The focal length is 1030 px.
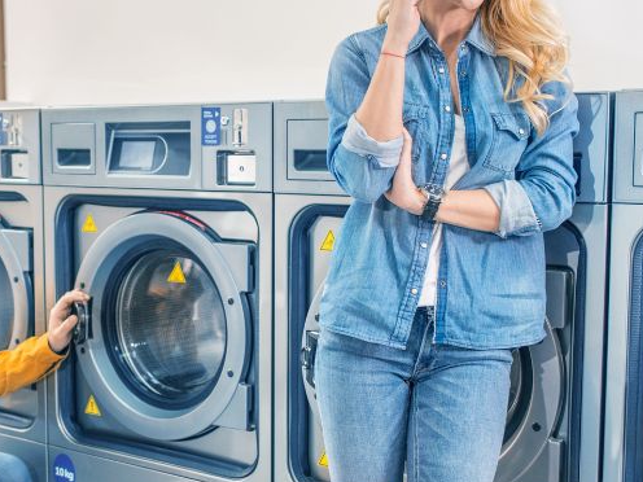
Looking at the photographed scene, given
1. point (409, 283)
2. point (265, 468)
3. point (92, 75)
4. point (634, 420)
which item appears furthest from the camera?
point (92, 75)

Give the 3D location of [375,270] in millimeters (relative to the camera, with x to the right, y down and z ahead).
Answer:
(98, 53, 1922)

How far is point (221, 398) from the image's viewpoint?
8.97 ft

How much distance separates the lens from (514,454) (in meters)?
2.36

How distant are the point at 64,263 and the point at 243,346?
675 mm

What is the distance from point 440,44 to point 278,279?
2.79 ft

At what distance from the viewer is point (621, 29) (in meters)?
2.60

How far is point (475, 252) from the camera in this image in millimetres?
1923

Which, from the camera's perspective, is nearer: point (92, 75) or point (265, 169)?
point (265, 169)

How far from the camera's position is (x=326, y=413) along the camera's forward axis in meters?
1.98

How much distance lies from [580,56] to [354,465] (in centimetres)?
128

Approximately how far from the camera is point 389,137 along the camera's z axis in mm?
1814

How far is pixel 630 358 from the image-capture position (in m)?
2.23

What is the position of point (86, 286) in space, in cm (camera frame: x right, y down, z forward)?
(-68, 13, 294)

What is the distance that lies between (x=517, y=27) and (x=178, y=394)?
151cm

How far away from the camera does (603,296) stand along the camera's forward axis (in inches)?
88.0

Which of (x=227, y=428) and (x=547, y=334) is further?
(x=227, y=428)

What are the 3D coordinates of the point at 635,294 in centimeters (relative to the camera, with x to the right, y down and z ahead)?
(65, 11, 221)

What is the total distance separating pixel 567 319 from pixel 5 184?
5.60 ft

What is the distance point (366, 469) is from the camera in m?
1.93

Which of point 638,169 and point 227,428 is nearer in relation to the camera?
point 638,169

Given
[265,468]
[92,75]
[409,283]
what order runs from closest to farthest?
[409,283], [265,468], [92,75]

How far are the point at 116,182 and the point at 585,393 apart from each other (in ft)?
4.46
